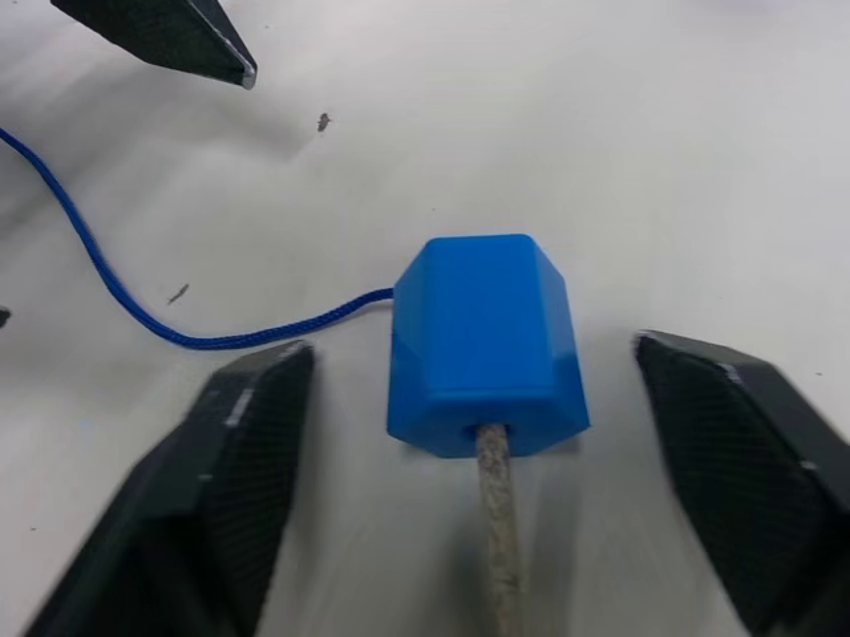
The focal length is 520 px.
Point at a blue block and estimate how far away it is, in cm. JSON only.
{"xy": [482, 325], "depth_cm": 8.5}
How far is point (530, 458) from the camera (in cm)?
9.6
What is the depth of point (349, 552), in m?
0.09
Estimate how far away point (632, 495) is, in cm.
9.1
